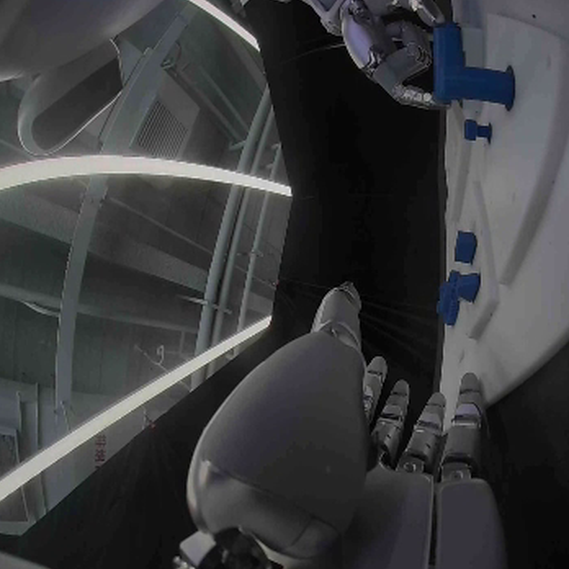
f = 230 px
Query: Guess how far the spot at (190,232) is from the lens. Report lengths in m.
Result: 2.3 metres
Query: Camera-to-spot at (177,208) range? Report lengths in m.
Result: 2.2 metres
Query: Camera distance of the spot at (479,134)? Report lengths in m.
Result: 0.1 metres
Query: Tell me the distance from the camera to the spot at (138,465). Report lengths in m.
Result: 0.7 metres
